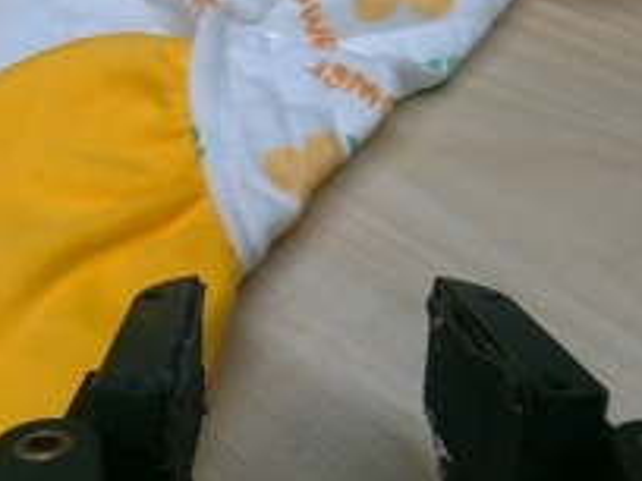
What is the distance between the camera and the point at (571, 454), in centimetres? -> Roughly 6.8 cm.
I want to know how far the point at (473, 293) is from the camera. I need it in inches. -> Roughly 3.5 in.
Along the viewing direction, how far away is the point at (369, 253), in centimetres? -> Roughly 14.0 cm.
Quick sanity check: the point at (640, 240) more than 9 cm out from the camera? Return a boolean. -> True
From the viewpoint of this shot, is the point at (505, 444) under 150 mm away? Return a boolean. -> True
